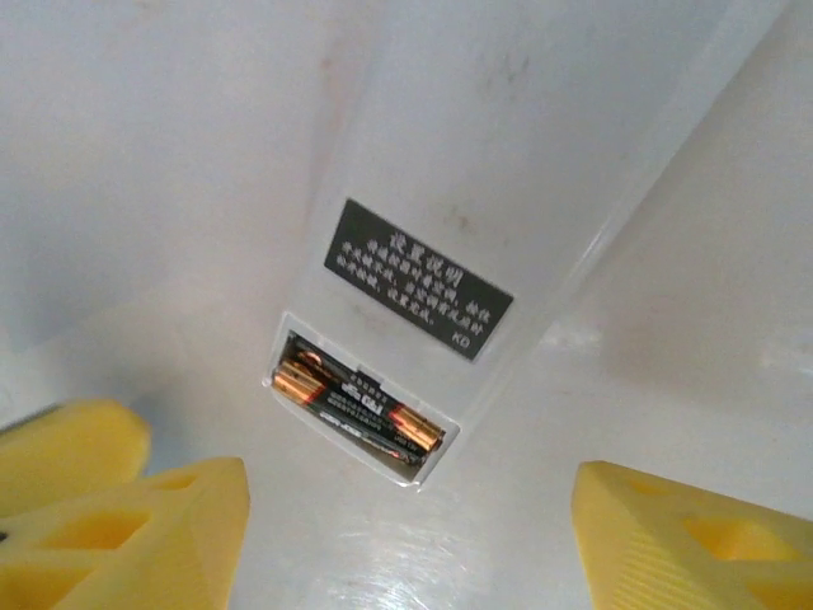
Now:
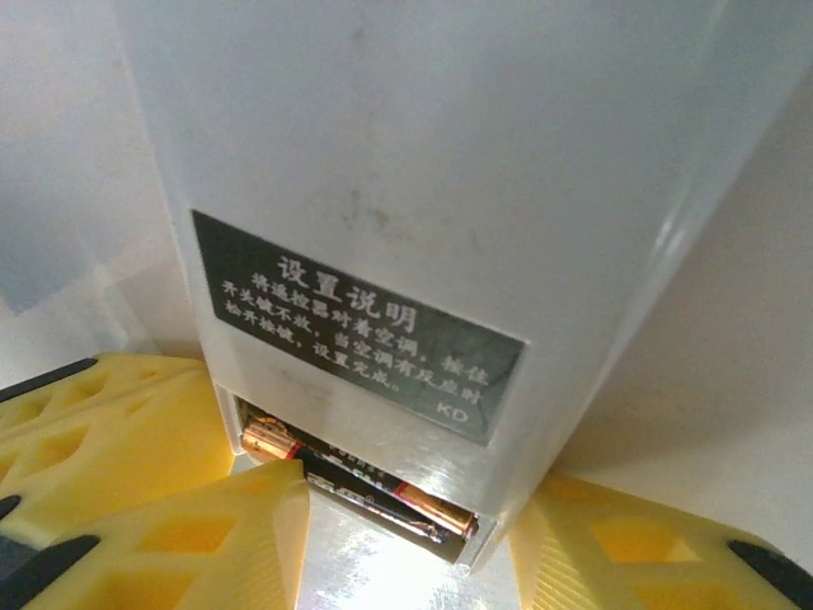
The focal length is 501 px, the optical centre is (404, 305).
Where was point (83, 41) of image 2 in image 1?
[284, 57]
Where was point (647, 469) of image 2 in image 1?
[649, 374]
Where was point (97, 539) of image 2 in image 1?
on the gripper
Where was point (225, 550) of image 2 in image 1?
on the gripper
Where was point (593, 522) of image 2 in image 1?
on the gripper
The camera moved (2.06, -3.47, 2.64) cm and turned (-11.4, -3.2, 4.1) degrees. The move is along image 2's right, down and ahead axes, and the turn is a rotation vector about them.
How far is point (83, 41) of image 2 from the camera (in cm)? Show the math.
Match in image 1: (284, 57)
Lens distortion: small
Without the rotation = (284, 57) rotated by (11.4, 3.2, -4.1) degrees = (277, -68)
Disparity in x = 277 - 83 = 194 px
Pixels from centre = 277 - 404 = -127 px
Depth = (focal length × move right - pixels from centre × move ahead) / disparity = (501 × 2.06 - (-127) × 2.64) / 194 = (1032.06 - (-335.28)) / 194 = 1367.34 / 194 = 7.0 cm
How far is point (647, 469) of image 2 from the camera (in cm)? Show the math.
Match in image 1: (649, 374)
Lens distortion: small
Without the rotation = (649, 374) rotated by (11.4, 3.2, -4.1) degrees = (684, 255)
Disparity in y = 255 - 469 = -214 px
Pixels from centre = 255 - 305 = -50 px
Depth = (focal length × move down - pixels from centre × move ahead) / disparity = (501 × (-3.47) - (-50) × 2.64) / (-214) = (-1738.47 - (-132)) / (-214) = -1606.47 / (-214) = 7.5 cm
